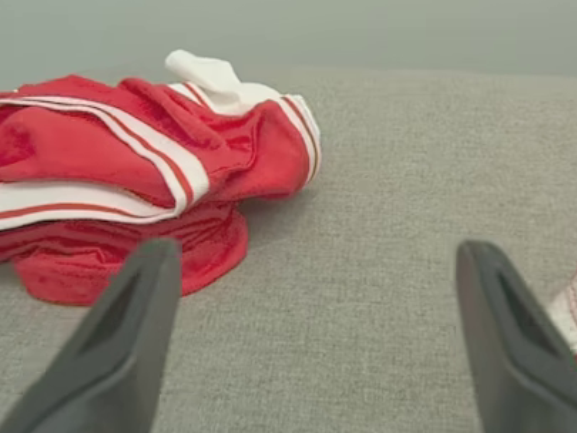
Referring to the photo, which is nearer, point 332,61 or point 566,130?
point 566,130

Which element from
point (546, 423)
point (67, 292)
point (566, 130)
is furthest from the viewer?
point (566, 130)

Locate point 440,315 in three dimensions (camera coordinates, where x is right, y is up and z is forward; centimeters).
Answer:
(6.0, -3.9, 27.4)

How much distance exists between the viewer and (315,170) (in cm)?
33.5

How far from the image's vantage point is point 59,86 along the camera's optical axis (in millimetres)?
340

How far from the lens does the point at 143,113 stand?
12.80 inches

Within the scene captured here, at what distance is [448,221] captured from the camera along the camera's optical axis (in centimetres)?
32.4

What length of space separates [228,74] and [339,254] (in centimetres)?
13.4

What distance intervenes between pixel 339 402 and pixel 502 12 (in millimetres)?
652

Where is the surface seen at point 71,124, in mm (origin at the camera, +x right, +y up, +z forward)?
(-94, 40, 307)

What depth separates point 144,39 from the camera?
856 mm

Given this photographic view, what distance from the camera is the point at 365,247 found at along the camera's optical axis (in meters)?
0.310

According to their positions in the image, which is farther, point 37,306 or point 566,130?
point 566,130

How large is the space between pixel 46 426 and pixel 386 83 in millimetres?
430

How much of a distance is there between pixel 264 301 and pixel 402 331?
57 millimetres

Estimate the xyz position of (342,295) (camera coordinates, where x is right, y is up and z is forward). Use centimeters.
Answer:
(2.3, -3.3, 28.6)

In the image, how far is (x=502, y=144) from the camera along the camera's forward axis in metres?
0.387

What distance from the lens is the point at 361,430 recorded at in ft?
0.769

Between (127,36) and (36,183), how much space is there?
608mm

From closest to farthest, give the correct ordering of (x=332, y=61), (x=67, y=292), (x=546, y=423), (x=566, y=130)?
(x=546, y=423) → (x=67, y=292) → (x=566, y=130) → (x=332, y=61)

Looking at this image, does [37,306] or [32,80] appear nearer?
[37,306]

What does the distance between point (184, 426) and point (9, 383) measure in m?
0.071

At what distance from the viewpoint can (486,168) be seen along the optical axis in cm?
36.4
